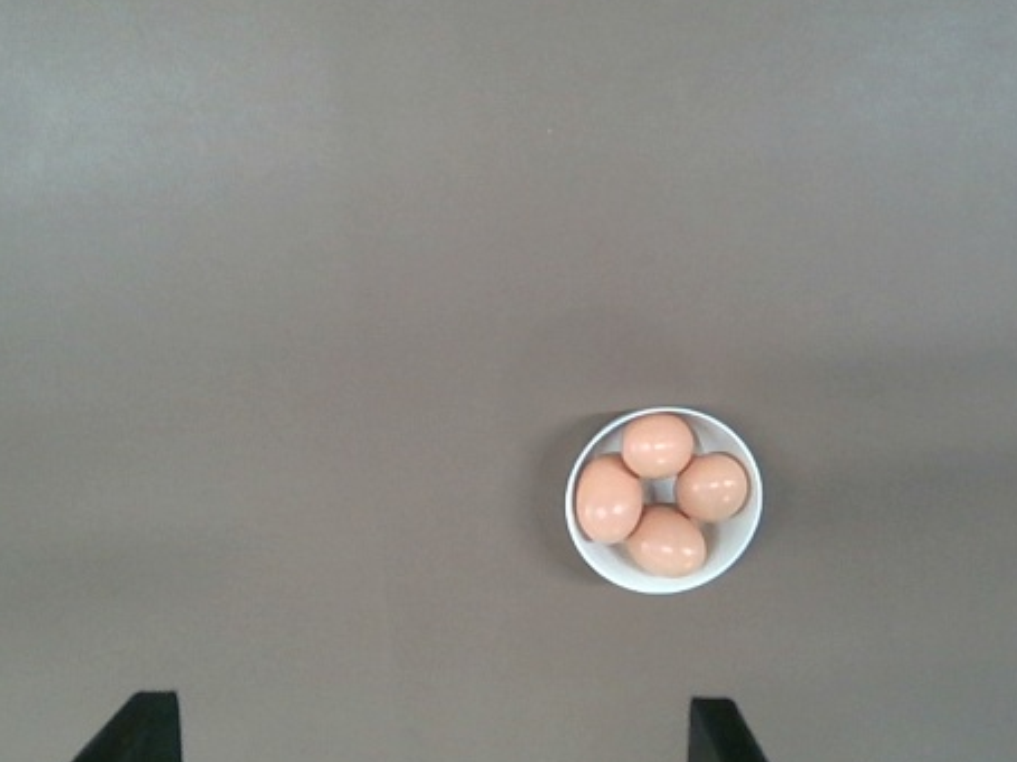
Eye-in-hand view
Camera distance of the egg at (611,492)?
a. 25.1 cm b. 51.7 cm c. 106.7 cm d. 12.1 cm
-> b. 51.7 cm
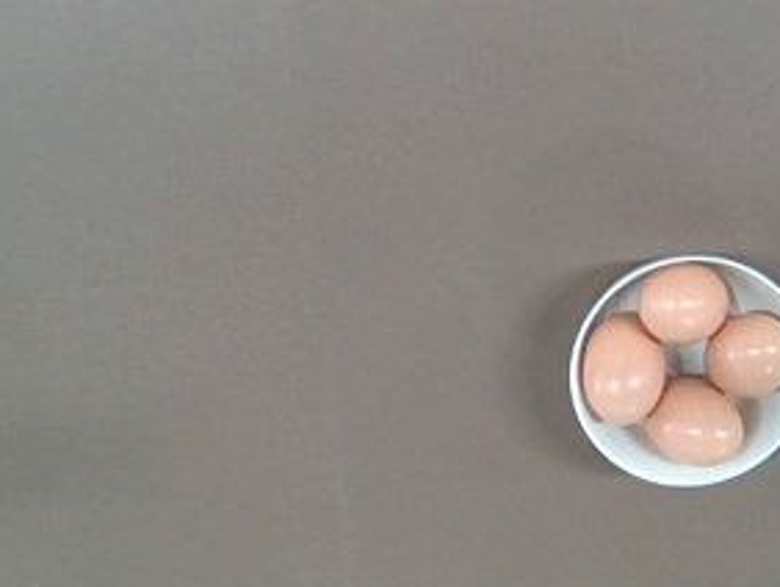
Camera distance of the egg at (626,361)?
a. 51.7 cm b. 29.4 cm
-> a. 51.7 cm
